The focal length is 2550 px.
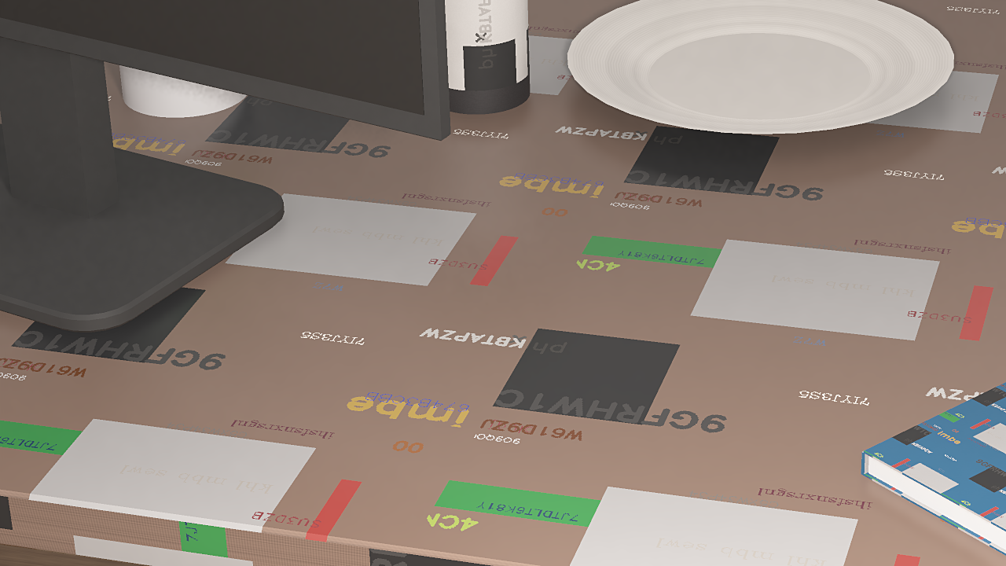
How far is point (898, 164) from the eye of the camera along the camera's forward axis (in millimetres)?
1410

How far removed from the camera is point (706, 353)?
1.23m

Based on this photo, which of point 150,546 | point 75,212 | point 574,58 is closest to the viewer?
point 150,546

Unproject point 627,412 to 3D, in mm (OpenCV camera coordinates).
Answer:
(58, 60, 1183)

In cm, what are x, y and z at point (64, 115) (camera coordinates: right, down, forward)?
(-23.0, -8.8, 133.7)

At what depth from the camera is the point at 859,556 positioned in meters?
1.07

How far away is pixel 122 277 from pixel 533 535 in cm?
31.1

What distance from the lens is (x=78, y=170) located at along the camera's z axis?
4.425ft

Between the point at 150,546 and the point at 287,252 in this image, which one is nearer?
the point at 150,546

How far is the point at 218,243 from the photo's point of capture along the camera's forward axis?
4.359 feet

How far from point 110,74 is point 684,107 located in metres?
0.36

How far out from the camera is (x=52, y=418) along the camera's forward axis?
1194 mm

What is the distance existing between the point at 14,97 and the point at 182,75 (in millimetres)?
133

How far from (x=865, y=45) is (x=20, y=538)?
2.115ft

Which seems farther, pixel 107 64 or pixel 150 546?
pixel 107 64

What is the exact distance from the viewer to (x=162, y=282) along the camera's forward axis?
1292mm

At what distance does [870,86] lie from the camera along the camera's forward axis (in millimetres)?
1494

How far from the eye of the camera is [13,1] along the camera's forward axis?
4.290 ft

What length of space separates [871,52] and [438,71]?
0.44m

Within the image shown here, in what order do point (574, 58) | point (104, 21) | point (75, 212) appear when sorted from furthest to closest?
1. point (574, 58)
2. point (75, 212)
3. point (104, 21)

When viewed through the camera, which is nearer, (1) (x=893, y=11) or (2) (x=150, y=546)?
(2) (x=150, y=546)

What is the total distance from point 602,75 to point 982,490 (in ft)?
1.59

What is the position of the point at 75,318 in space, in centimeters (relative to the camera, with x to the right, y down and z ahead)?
(-21.2, 1.8, 126.3)
